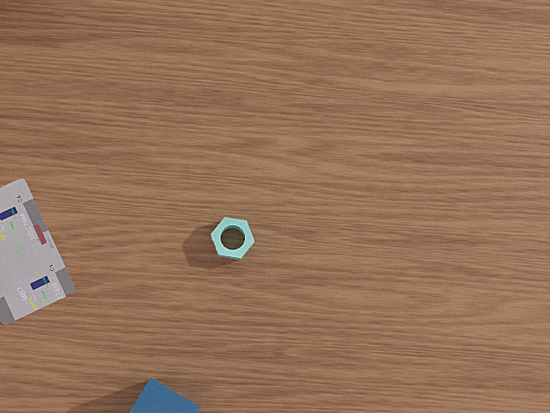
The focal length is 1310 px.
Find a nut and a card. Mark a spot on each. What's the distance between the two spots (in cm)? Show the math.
Nut: pixel (238, 225), depth ≈ 87.4 cm
Card: pixel (27, 256), depth ≈ 87.7 cm
Gap in the image plane ≈ 14.3 cm
Depth gap = 87.7 − 87.4 = 0.3 cm
Straight-line distance = √(gap in the image plane² + depth gap²) = √(14.3² + 0.3²) = 14.3 cm
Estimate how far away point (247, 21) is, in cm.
90.9
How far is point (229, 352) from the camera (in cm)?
87.6
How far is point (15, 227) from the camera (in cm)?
87.9
